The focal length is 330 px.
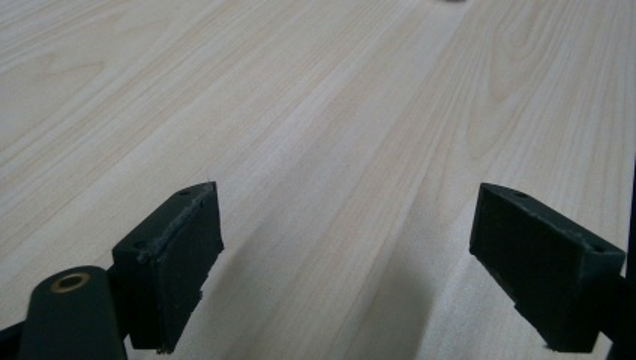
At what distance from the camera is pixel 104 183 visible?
0.401ft

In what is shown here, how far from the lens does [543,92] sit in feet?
0.567

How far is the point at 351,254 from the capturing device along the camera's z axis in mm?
118

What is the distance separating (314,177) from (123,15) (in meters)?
0.137

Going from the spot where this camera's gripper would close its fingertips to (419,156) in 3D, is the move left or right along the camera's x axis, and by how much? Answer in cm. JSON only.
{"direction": "right", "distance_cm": 3.5}

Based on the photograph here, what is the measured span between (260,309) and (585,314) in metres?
0.085

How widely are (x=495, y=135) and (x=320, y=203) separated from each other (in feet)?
0.305

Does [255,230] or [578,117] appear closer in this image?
[255,230]

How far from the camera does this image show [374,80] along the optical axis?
164mm

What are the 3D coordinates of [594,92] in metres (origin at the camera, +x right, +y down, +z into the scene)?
(0.151, -0.048, 0.177)

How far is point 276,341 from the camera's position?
4.01 inches

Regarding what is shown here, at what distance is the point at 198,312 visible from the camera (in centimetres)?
10.4

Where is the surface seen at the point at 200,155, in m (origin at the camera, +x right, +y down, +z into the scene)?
(-0.048, -0.010, 0.133)

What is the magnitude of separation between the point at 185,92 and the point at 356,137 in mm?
81

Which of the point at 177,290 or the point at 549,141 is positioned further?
the point at 549,141

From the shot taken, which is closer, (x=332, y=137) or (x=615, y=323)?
(x=615, y=323)

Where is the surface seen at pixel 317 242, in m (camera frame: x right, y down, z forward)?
(0.000, 0.023, 0.119)

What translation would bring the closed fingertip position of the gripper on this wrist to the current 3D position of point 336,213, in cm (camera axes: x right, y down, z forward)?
(-0.2, 0.5, 1.2)

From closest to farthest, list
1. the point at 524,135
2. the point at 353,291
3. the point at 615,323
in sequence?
the point at 615,323
the point at 353,291
the point at 524,135

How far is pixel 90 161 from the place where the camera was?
0.414 ft

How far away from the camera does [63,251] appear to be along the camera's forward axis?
10.9cm

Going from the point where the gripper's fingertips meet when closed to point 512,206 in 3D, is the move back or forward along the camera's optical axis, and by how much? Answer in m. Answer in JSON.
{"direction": "back", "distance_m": 0.034}

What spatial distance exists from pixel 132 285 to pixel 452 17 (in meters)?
0.217

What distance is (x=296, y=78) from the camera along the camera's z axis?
160 mm

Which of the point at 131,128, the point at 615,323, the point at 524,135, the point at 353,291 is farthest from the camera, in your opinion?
the point at 524,135

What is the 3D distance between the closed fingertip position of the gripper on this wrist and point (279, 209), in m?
0.027

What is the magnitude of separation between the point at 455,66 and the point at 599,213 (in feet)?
0.317
